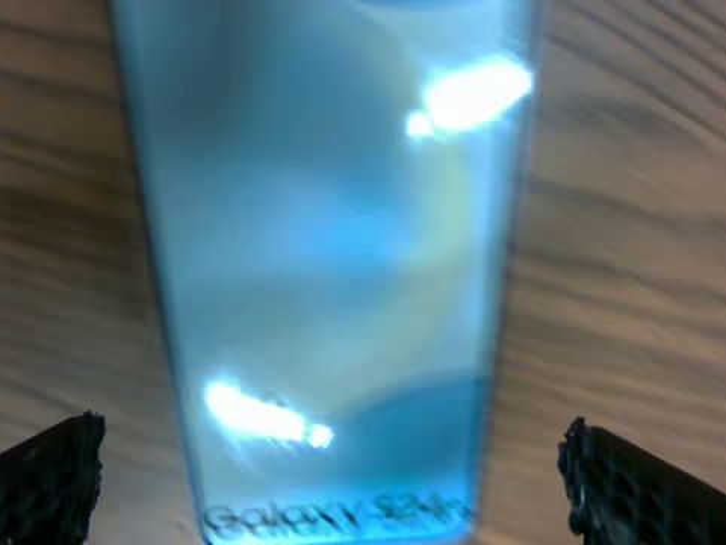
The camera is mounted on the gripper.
Operator: what is distance between the spot at 483,383 and the spot at 289,258
[A] 1.5 inches
[B] 2.4 inches
Robot: [B] 2.4 inches
Operator: As seen in the photo, which lies farther from the camera: the spot at 483,383 or the spot at 289,258?
[A] the spot at 289,258
[B] the spot at 483,383
Robot: [B] the spot at 483,383
Operator: Does the spot at 648,123 sit beyond the 5.6 inches mark from the camera?
[A] Yes
[B] No
Robot: [B] No
Operator: Need the farther of the spot at 52,193 and the spot at 474,473 from the camera.
[A] the spot at 474,473
[B] the spot at 52,193
Robot: [A] the spot at 474,473
Operator: How far off is the spot at 685,159 from whoever took this picture?
[A] 2.6 inches
[B] 4.6 inches
Robot: [B] 4.6 inches
Operator: camera to the spot at 549,44 distance pls
[A] 4.1 inches
[B] 6.5 inches
Robot: [A] 4.1 inches
Operator: Can you estimate how far the spot at 474,473 is from the spot at 685,159?
[A] 2.1 inches
[B] 3.8 inches
Robot: [B] 3.8 inches
